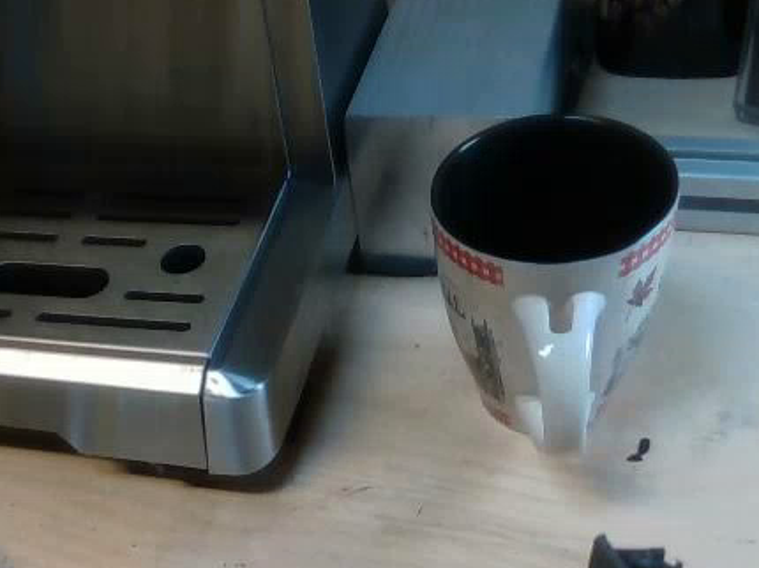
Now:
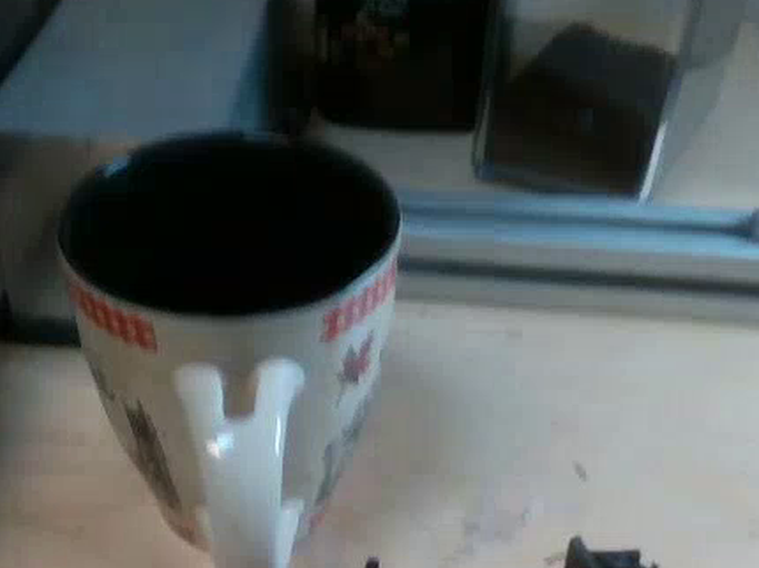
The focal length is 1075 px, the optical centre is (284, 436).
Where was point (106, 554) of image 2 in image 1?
[443, 430]
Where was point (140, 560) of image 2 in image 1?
[468, 435]
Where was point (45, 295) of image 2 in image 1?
[381, 236]
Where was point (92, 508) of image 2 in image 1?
[430, 398]
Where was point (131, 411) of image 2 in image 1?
[477, 327]
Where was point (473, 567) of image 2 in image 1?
[726, 445]
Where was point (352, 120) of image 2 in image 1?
[627, 70]
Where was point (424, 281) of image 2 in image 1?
[691, 215]
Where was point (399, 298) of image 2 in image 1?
[669, 230]
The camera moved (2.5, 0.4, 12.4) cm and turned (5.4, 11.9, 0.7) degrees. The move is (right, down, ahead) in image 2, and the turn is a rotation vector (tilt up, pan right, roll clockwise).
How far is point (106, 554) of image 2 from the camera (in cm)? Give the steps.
Match in image 1: (443, 430)
Lens distortion: small
Corrected for the turn = (443, 430) rotated by (-5.4, -11.9, -0.7) degrees = (219, 531)
Shift in x = 219 - 106 = 113 px
Pixels from centre = 219 - 284 = -65 px
Depth = (focal length * move right - pixels from centre * move ahead) / shift = (1075 * 2.5 - (-65) * 12.4) / 113 = (2687.5 - (-806)) / 113 = 3493.5 / 113 = 30.9 cm
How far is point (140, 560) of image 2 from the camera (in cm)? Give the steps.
Match in image 1: (468, 435)
Lens distortion: small
Corrected for the turn = (468, 435) rotated by (-5.4, -11.9, -0.7) degrees = (244, 535)
Shift in x = 244 - 140 = 104 px
Pixels from centre = 244 - 284 = -40 px
Depth = (focal length * move right - pixels from centre * move ahead) / shift = (1075 * 2.5 - (-40) * 12.4) / 104 = (2687.5 - (-496)) / 104 = 3183.5 / 104 = 30.6 cm
